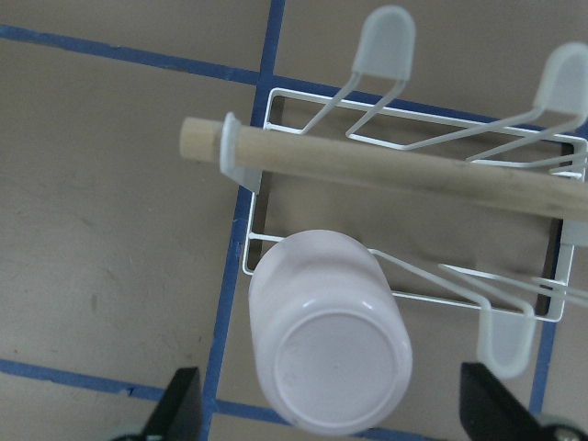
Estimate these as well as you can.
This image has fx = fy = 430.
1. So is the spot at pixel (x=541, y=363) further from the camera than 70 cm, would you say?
No
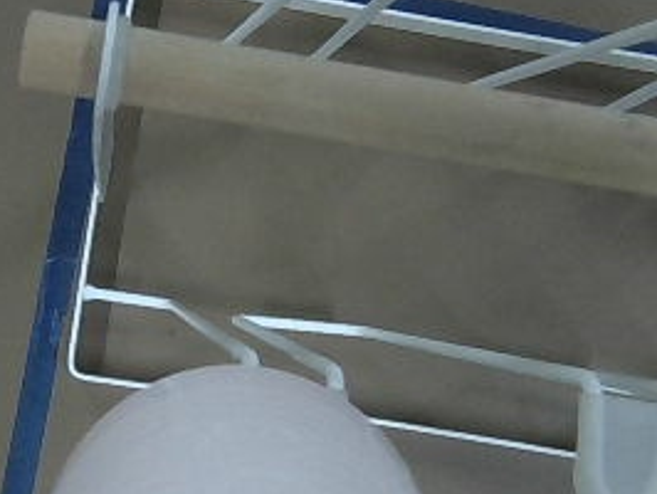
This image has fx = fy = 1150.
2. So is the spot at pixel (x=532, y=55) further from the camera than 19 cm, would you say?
Yes
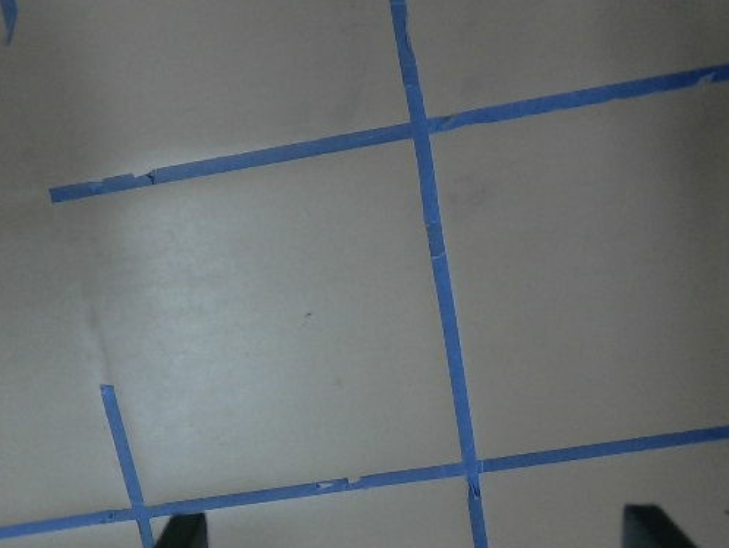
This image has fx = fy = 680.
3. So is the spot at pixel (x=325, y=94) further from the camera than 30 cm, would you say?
Yes
